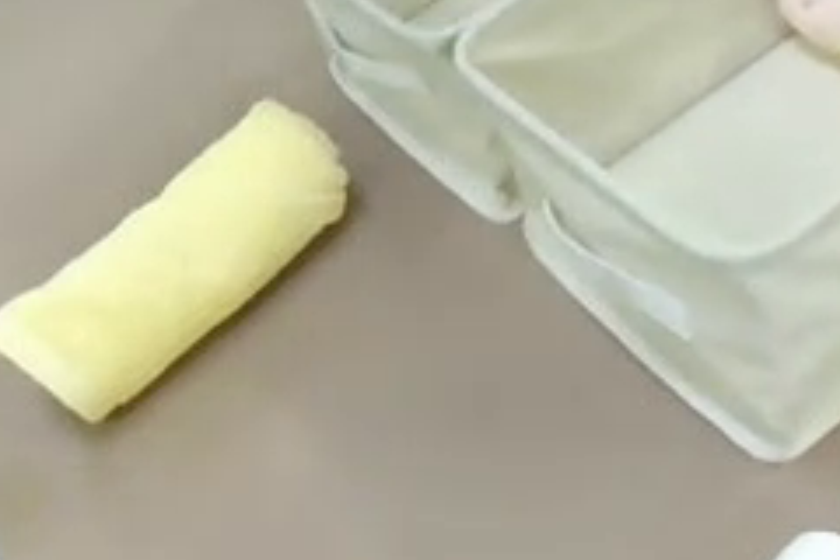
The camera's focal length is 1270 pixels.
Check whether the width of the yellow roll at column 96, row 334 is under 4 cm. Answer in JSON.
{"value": false}
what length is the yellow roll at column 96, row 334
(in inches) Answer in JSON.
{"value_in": 8.5}
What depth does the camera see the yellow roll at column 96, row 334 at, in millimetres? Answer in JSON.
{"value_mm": 697}
